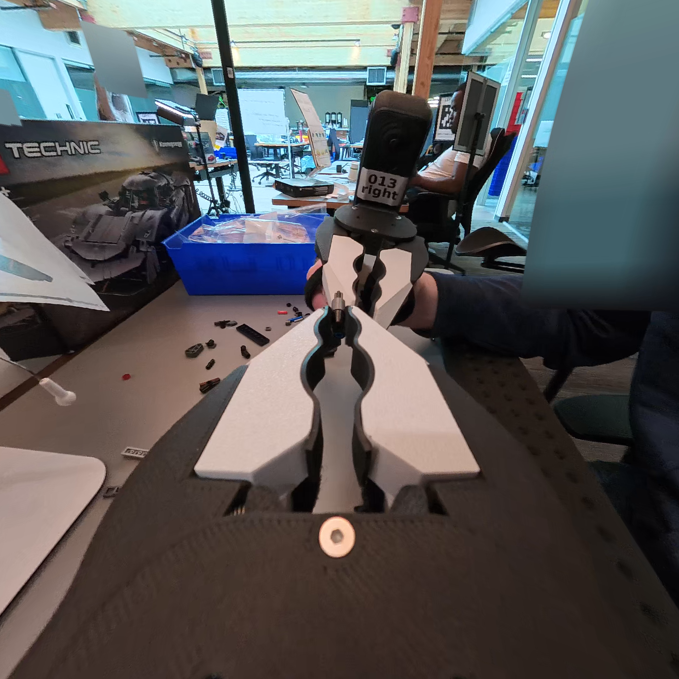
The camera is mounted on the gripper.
1. Given the spot at pixel (441, 176) and the spot at pixel (102, 191), return the one closer to the camera.
spot at pixel (102, 191)
2. How far off is the spot at pixel (149, 357) from whoever took this picture (meters)? Digits only.
0.390
3. If you stretched a string from the spot at pixel (86, 494) straight to the spot at pixel (510, 117), how long would it be (meters)? Digits only.
5.802
4. Let me check the distance from the spot at pixel (149, 357) to the spot at pixel (412, 98). (Unit: meters) Digits only.
0.413
5. Now determine: the spot at pixel (86, 494) or the spot at pixel (412, 98), which is farther from the camera?
spot at pixel (86, 494)
6. From where this photo was taken, how far away is the spot at pixel (510, 117) (meters)? Digits only.
4.137
